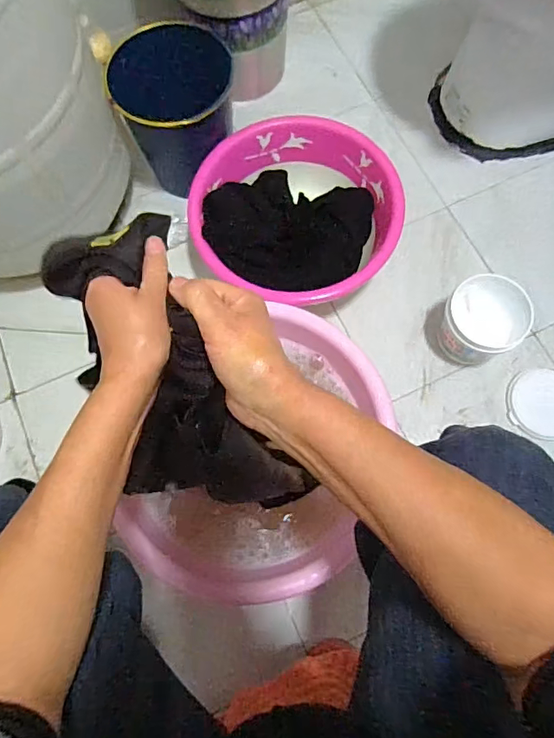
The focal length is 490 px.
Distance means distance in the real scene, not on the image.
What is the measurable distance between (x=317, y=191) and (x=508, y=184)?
1.306 ft

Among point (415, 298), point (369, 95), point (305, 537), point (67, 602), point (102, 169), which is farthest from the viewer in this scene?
point (369, 95)

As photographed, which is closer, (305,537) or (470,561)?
(470,561)

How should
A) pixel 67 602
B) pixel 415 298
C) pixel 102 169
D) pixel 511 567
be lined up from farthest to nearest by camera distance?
pixel 415 298
pixel 102 169
pixel 67 602
pixel 511 567

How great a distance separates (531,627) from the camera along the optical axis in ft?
0.889

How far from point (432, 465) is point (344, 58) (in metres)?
1.066

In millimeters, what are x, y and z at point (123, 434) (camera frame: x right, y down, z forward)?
(-110, 47, 346)

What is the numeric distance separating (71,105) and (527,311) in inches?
29.61

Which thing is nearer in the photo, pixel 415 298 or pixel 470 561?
pixel 470 561

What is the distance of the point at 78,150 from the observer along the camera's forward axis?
71.6 cm

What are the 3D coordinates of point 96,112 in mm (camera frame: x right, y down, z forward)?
(-278, -395, 740)

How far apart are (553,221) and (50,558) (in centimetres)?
101.5

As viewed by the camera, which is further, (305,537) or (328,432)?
(305,537)

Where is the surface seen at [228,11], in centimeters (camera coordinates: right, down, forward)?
(-8.4, -61.0, 81.8)

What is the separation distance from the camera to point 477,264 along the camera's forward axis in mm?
918

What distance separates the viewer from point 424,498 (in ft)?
0.972

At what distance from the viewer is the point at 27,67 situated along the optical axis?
597 millimetres

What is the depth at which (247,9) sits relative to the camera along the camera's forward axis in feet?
2.745

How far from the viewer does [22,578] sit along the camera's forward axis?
297mm

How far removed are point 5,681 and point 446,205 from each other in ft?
3.218

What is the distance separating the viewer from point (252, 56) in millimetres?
941

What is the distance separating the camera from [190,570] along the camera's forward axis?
27.53 inches

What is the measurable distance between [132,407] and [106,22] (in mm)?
946
